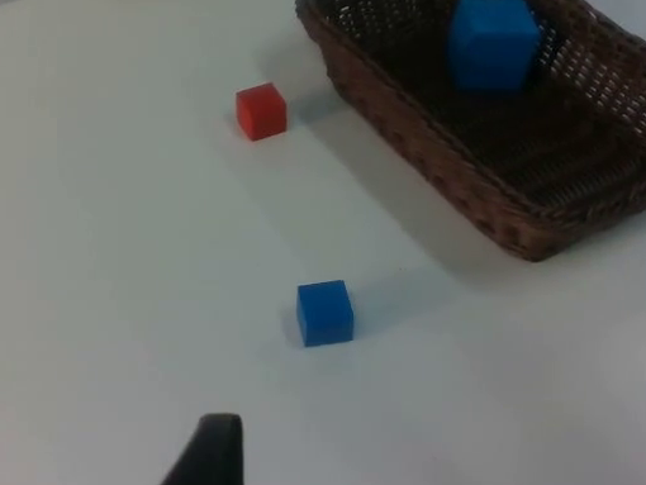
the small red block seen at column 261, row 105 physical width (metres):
0.04
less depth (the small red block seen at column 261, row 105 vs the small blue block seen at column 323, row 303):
small blue block
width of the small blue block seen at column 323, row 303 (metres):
0.03
